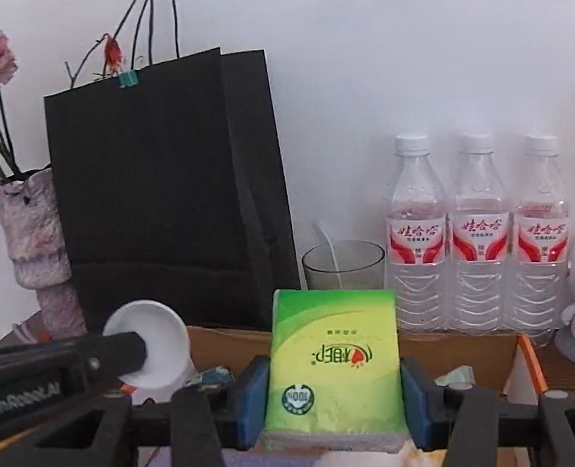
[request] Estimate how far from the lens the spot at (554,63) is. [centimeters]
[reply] approx. 35.5 cm
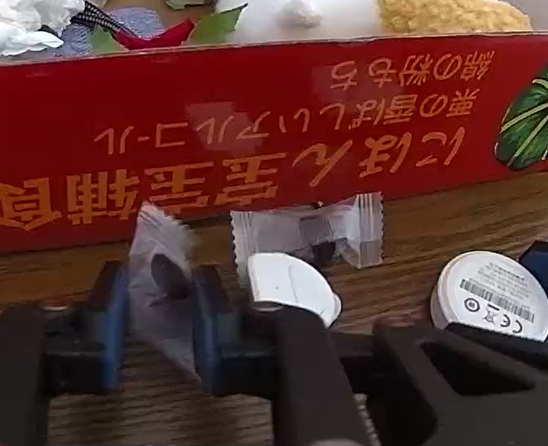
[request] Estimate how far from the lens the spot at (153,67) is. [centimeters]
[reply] approx. 13.8 cm
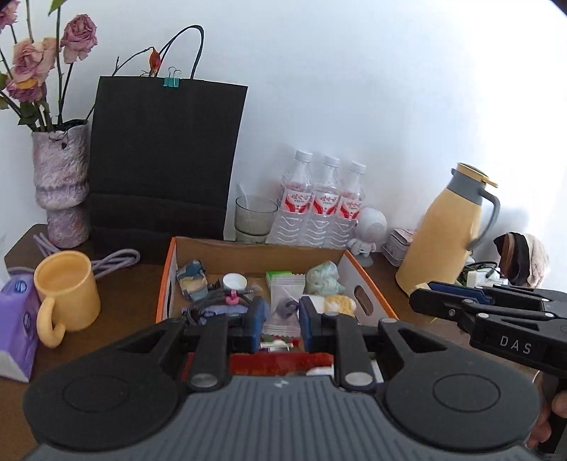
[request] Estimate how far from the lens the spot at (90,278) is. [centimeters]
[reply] approx. 28.7 cm
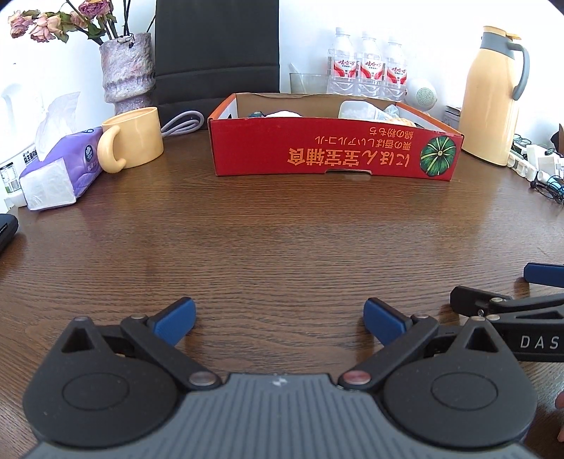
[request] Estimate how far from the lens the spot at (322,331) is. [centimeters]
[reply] approx. 14.7 cm
